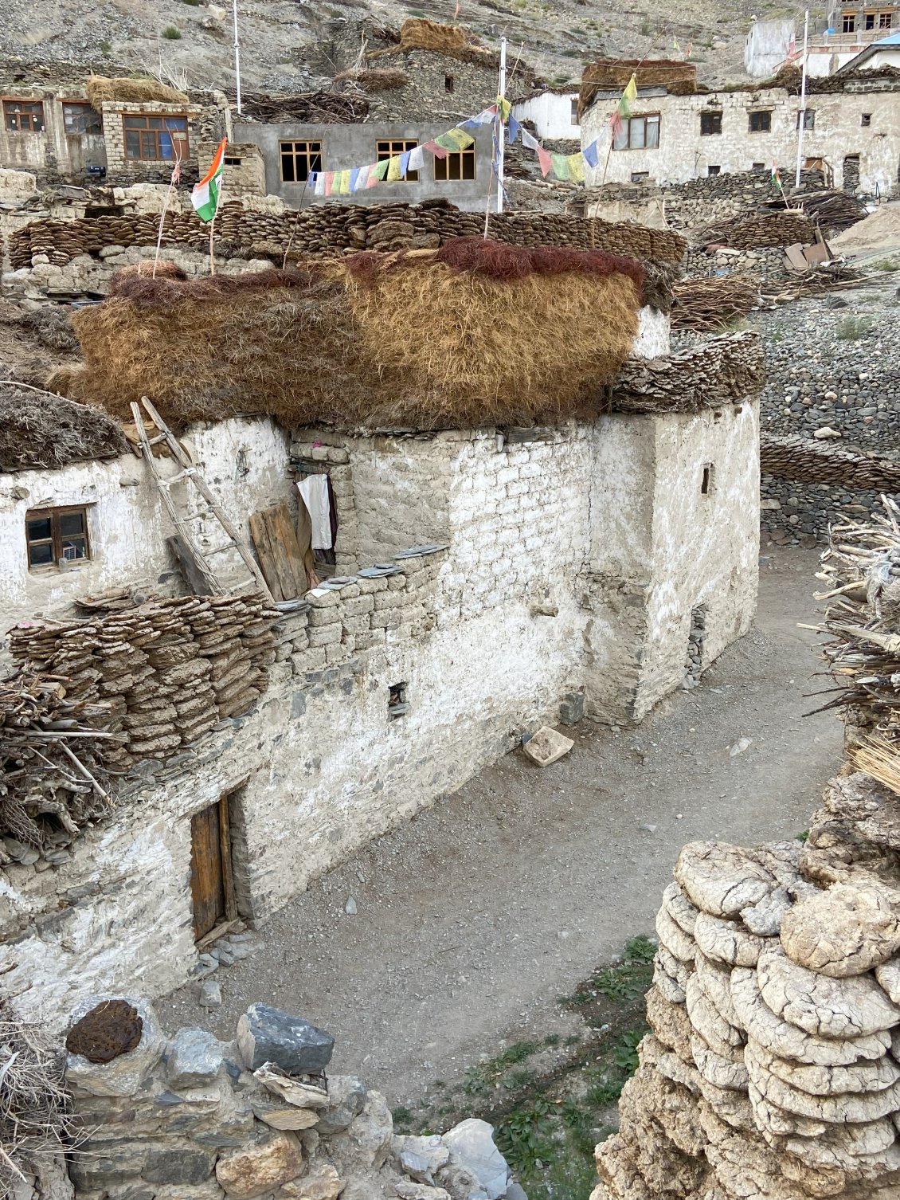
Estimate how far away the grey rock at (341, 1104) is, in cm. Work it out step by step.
Endpoints: (337, 1074), (337, 1133)
True span: about 34.7 cm
Apparent span = 1133 - 1074 = 59 px
Focal length: about 930 px
Distance from the camera = focal length * true span / apparent span = 930 * 34.7 / 59 = 547.0 cm
